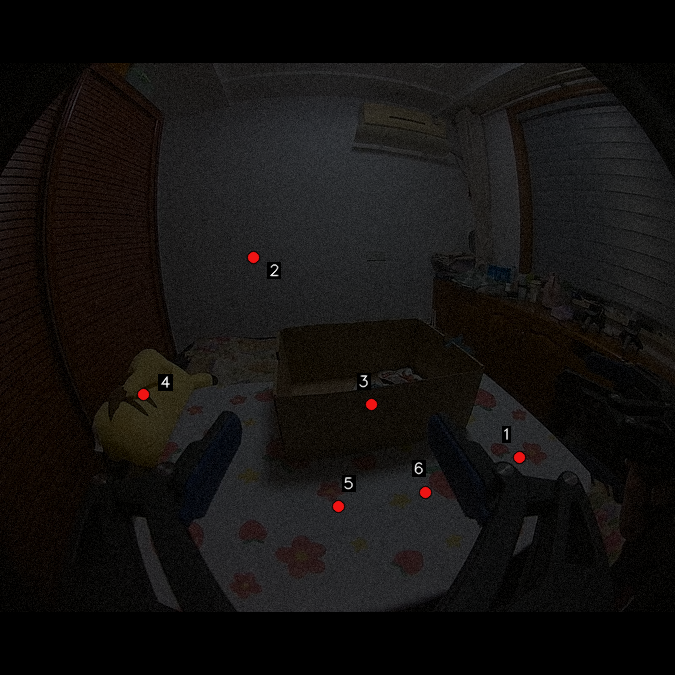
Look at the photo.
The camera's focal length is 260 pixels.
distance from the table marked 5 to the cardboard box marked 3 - 6 inches
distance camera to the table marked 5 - 11 inches
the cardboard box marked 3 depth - 13 inches
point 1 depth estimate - 12 inches
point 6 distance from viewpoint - 11 inches
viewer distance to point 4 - 22 inches
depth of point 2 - 79 inches
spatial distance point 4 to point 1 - 34 inches
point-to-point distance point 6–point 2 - 83 inches
